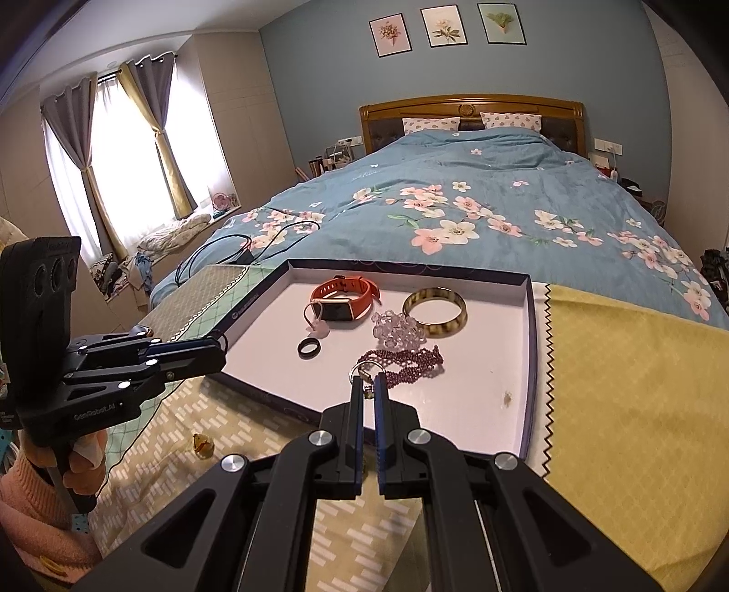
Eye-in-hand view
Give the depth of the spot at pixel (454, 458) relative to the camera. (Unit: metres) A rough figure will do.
0.07 metres
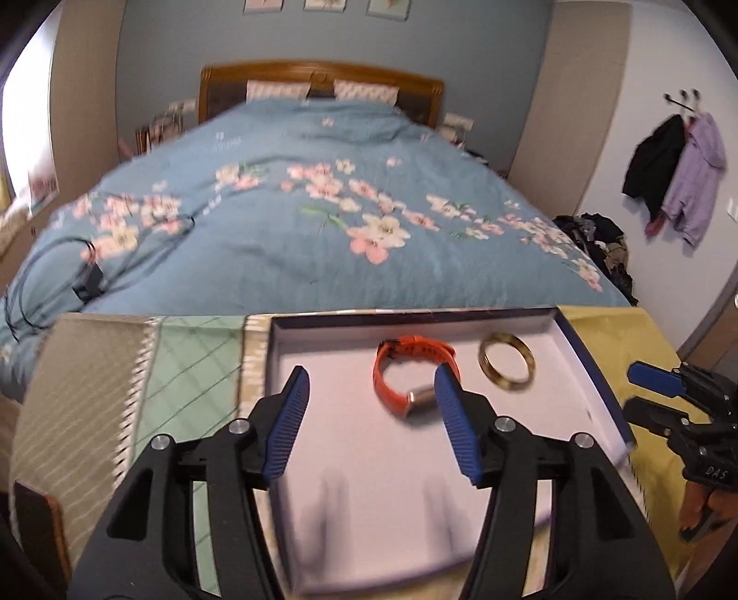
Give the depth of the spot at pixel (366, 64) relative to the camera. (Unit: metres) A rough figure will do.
1.55 metres
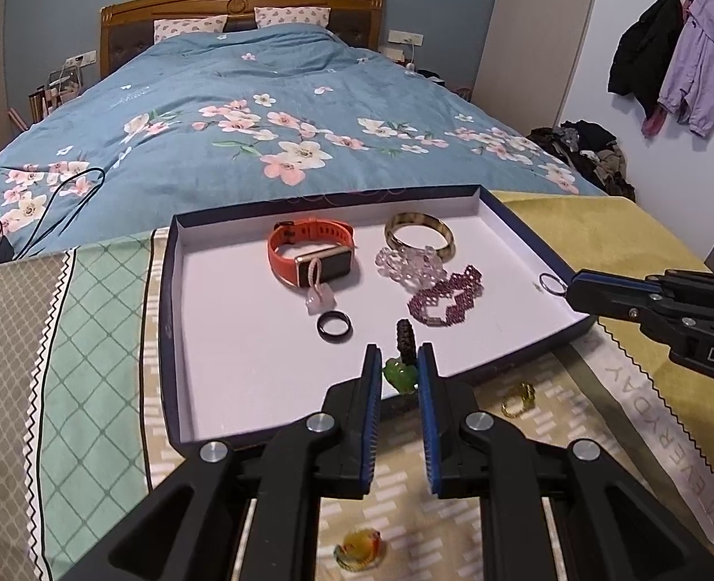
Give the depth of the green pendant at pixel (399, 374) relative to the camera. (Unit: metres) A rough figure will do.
0.13 metres
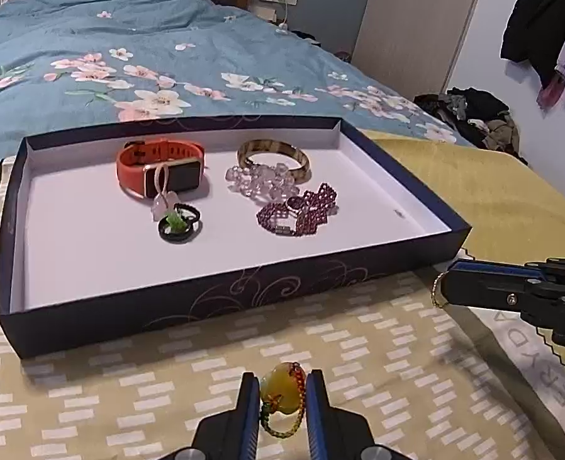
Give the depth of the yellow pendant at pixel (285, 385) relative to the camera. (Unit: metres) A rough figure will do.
0.12 metres
